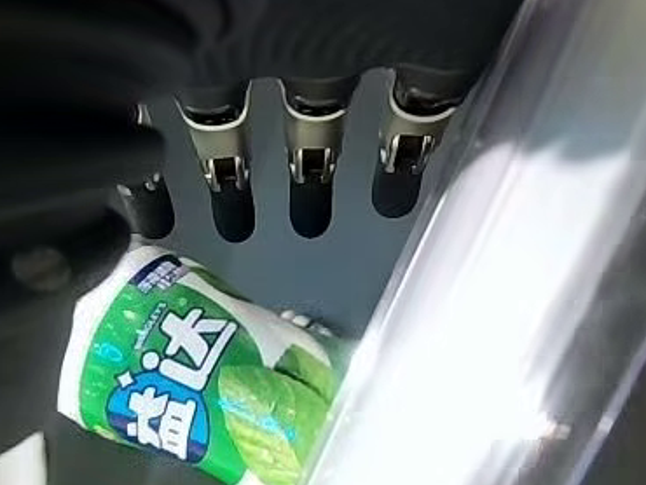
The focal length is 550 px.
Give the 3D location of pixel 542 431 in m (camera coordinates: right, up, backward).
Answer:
(0.044, -0.038, -0.112)

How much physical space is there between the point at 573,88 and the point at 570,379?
5.3 cm

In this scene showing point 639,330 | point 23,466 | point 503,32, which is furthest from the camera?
point 639,330

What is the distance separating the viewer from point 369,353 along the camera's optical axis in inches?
4.05

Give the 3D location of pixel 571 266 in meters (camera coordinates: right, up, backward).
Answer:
(0.034, -0.004, -0.079)

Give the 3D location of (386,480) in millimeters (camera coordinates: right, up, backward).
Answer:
(12, -46, -104)

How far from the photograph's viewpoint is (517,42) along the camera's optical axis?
94 mm

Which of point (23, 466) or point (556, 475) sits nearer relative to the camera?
point (23, 466)

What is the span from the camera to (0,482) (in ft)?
0.196

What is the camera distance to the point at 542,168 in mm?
83

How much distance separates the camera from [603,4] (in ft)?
0.295

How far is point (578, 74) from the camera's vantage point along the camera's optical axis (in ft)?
0.283

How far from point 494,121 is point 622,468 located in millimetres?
95

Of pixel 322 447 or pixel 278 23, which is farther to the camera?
pixel 322 447

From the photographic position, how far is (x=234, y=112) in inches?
5.61

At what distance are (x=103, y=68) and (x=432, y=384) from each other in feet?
0.245

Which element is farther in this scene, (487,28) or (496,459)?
(496,459)

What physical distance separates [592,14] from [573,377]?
0.206 feet

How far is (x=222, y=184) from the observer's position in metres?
0.162

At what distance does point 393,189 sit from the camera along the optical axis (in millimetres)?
167

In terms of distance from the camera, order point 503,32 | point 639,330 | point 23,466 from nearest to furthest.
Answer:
1. point 23,466
2. point 503,32
3. point 639,330

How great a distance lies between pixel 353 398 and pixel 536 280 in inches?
1.64

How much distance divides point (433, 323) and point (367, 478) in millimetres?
35
